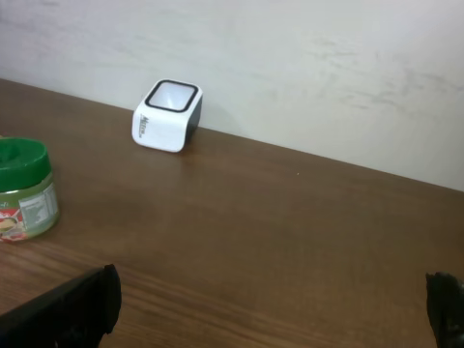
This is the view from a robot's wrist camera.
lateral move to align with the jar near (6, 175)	9.1 inches left
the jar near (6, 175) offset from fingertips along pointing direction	6.8 inches
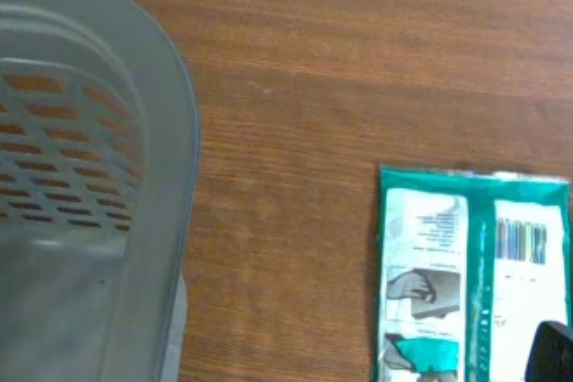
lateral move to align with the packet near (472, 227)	6.5 inches right
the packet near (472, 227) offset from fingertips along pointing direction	11.3 inches
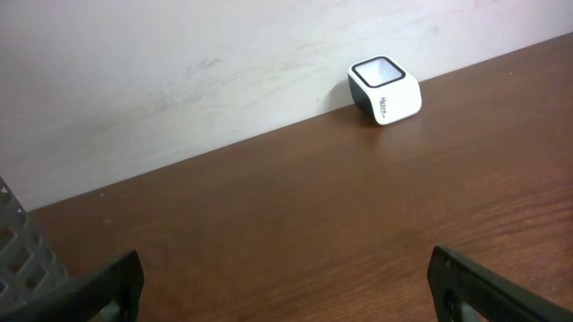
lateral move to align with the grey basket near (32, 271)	8.5 inches left
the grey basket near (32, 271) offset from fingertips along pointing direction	4.2 inches
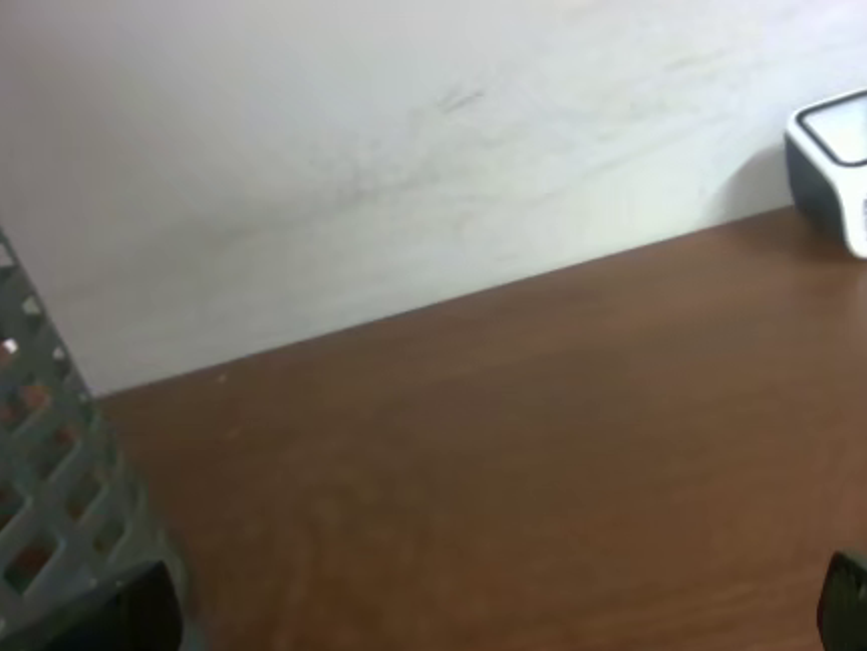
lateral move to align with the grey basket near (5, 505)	6.7 inches left
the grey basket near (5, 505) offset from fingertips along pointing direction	4.1 inches
